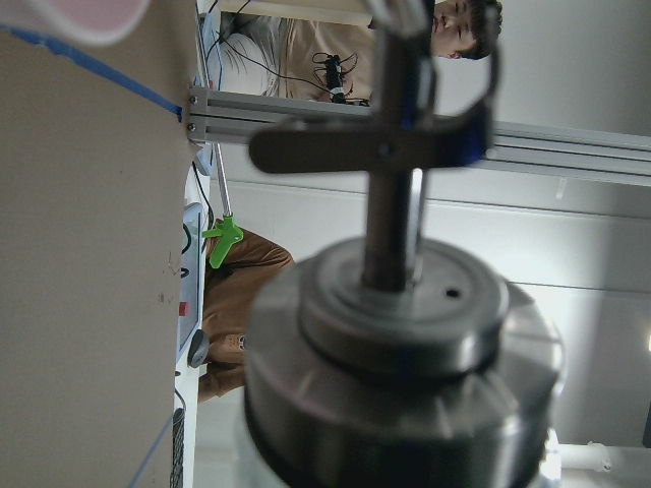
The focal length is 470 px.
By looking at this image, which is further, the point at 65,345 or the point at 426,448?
the point at 65,345

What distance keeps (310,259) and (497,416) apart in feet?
0.252

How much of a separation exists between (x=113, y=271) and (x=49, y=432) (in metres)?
0.133

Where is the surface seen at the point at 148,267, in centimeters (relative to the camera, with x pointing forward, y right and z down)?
(48.8, -18.6, 2.6)

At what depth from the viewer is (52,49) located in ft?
0.908

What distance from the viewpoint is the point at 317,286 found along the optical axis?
0.147m

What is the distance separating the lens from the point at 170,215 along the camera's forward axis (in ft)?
1.812

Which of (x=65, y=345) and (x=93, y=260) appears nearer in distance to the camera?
(x=65, y=345)

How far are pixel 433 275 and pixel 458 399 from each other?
0.137 ft

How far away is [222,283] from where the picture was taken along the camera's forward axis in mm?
1541

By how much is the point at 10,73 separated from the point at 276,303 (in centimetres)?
19.9

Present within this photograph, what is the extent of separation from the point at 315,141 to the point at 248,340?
0.063 metres

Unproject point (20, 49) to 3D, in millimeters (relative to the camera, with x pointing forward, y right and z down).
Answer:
(246, -161, -102)

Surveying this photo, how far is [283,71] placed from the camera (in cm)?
157.6

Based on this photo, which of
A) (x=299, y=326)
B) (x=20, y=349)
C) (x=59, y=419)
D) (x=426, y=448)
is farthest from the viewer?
(x=59, y=419)

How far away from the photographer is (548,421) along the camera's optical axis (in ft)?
0.440

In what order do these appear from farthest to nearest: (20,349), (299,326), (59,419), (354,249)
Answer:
(59,419)
(20,349)
(354,249)
(299,326)

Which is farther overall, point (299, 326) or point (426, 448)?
point (299, 326)

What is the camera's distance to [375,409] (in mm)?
121

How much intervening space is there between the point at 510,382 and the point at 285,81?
5.228 ft

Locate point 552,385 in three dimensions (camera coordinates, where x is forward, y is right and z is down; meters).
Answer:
(0.130, 0.062, 0.040)

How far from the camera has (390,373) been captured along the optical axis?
0.410 ft

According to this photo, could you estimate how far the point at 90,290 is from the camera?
1.165ft
